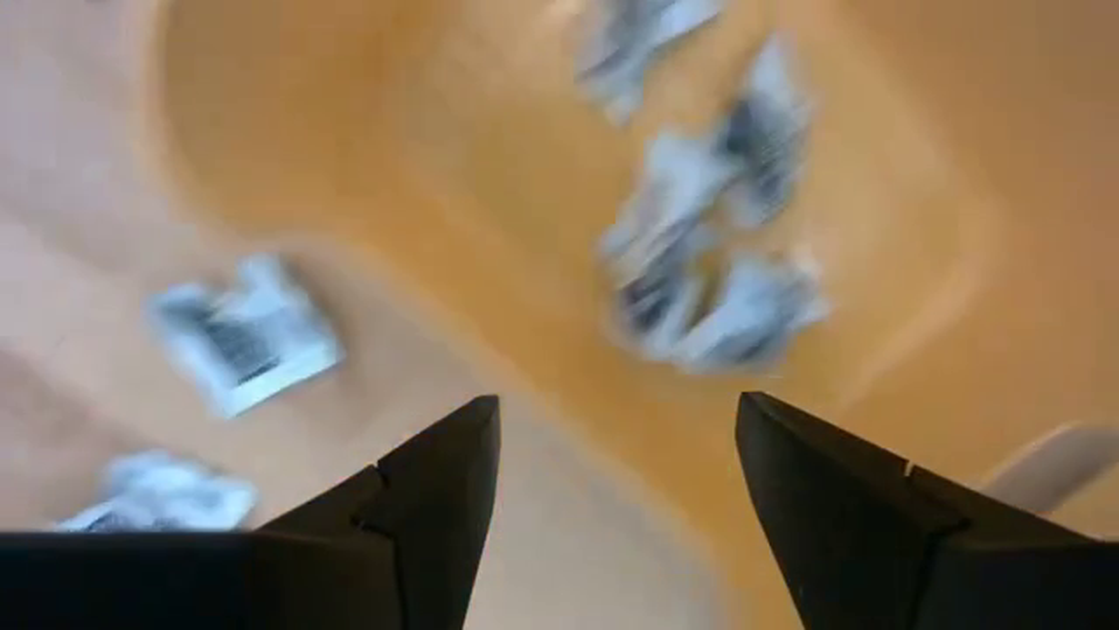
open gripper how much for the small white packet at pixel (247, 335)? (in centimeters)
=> About 3.7 centimeters.
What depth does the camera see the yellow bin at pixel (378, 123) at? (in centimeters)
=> 16.7 centimeters from the camera.
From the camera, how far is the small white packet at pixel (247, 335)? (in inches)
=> Roughly 7.2 inches from the viewpoint.
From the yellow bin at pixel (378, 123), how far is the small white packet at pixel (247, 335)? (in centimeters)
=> Approximately 8.2 centimeters.
